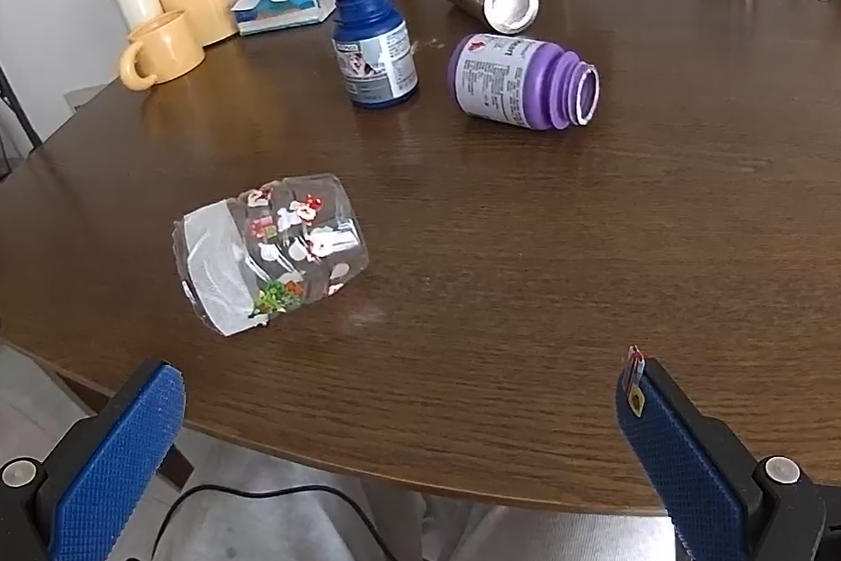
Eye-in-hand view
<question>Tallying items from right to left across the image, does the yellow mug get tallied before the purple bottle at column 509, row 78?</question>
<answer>no</answer>
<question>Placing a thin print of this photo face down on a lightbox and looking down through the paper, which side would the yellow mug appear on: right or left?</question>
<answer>right</answer>
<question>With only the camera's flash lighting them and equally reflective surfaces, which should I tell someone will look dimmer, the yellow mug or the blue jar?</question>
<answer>the yellow mug</answer>
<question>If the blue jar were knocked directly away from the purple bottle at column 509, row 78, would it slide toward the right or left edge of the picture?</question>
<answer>left</answer>
